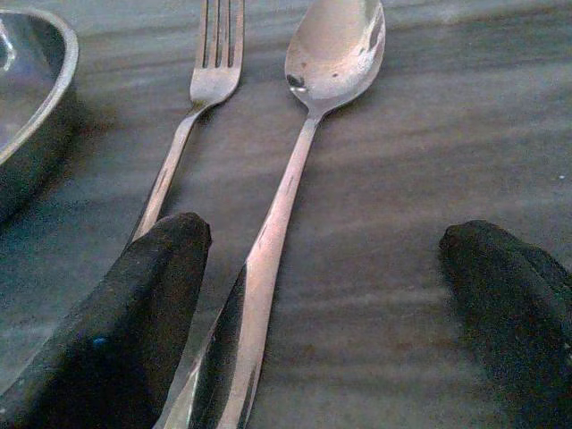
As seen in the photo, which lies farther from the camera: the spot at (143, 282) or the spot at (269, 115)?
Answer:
That's the spot at (269, 115).
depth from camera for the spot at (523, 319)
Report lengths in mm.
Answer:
Maybe 66 mm.
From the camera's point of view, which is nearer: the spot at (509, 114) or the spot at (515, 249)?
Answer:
the spot at (515, 249)
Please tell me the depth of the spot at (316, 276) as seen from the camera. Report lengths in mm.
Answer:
Maybe 96 mm.
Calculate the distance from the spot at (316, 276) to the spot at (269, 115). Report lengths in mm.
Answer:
It comes to 66 mm.
